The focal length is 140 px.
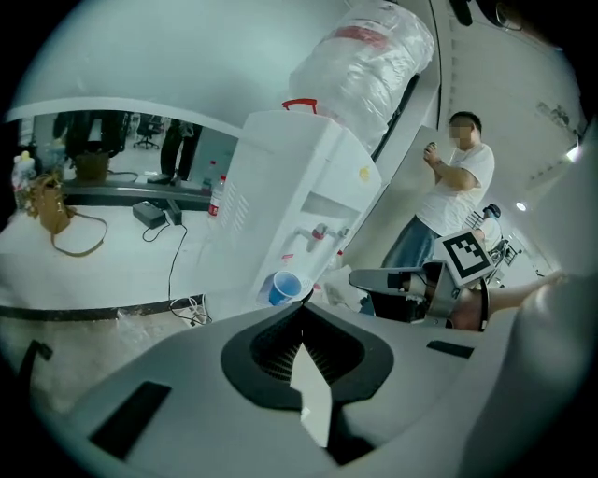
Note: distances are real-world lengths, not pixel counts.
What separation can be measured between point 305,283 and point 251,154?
0.410 m

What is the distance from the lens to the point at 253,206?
24.7 cm

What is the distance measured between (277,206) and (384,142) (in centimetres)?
172.2

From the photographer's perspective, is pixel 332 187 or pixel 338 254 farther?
pixel 338 254

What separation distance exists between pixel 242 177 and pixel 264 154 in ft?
0.284

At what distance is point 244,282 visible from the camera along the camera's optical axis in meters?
0.280

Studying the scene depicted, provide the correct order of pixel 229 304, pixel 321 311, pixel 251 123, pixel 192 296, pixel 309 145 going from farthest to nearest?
pixel 192 296 > pixel 229 304 > pixel 251 123 > pixel 309 145 > pixel 321 311

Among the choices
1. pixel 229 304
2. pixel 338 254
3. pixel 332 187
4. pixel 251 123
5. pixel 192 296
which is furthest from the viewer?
pixel 338 254

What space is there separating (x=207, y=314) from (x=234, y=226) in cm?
53.9

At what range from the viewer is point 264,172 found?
222 millimetres

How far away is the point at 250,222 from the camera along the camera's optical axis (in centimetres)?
25.4

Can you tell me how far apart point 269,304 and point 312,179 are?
0.318 metres

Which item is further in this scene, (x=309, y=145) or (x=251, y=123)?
(x=251, y=123)

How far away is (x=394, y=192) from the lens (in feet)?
4.072

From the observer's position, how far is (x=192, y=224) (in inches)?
20.38

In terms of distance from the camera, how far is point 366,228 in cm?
144.3

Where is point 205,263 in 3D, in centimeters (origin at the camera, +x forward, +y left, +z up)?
(50.2, 38.2, -10.6)

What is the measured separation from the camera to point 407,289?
0.498ft

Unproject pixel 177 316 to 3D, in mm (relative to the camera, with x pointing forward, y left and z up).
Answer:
(481, 564, -365)

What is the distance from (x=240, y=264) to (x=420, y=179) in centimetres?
163.8

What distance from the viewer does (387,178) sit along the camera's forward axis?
1279 mm

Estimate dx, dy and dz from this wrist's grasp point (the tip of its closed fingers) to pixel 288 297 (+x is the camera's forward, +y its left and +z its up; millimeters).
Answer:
(194, 35, -82)

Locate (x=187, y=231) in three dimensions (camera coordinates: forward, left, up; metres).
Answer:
(0.470, 0.444, 0.025)

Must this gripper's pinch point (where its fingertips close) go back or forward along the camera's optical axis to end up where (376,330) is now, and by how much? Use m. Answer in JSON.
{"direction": "back", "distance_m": 0.045}

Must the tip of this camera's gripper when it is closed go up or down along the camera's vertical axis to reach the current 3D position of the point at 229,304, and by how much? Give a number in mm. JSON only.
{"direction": "down", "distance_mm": 136}

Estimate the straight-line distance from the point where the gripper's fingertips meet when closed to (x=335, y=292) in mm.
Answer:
137

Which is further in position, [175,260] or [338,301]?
[175,260]
